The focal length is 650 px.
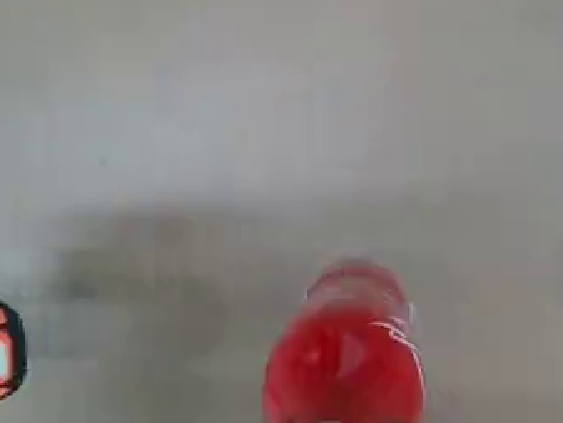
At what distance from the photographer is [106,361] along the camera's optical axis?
641mm

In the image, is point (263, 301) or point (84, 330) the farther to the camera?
point (84, 330)

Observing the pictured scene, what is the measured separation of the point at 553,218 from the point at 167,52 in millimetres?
350

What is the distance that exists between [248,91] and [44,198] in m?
0.24

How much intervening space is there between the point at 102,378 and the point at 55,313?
0.261 feet

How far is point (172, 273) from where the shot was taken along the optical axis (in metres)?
0.60

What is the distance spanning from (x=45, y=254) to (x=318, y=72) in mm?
330

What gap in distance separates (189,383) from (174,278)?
9.7 cm

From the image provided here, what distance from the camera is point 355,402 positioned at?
0.531ft

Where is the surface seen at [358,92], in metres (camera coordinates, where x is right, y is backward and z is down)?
(0.061, -0.504, -0.093)

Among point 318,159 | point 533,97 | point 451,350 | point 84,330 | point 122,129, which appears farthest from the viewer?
point 84,330

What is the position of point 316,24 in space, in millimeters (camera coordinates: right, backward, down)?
(29, -514, -148)

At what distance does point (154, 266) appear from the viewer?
605 millimetres

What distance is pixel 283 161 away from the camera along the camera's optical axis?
538 millimetres

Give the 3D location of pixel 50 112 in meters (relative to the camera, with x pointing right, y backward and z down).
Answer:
(-0.213, -0.640, -0.092)

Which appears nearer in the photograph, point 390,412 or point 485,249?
point 390,412

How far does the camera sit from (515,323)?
0.47 m

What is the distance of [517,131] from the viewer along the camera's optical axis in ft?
1.49

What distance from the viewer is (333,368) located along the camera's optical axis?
0.17 metres

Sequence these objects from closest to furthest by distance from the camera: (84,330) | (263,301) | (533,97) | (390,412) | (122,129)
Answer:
(390,412), (533,97), (263,301), (122,129), (84,330)

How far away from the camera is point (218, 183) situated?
0.57m

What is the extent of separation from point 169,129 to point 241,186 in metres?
0.09

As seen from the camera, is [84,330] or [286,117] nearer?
[286,117]
